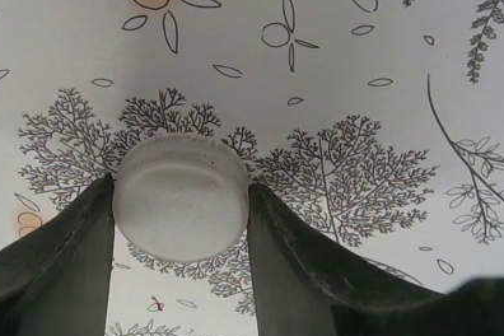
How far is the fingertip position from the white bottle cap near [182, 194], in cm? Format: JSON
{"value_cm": 1.4}

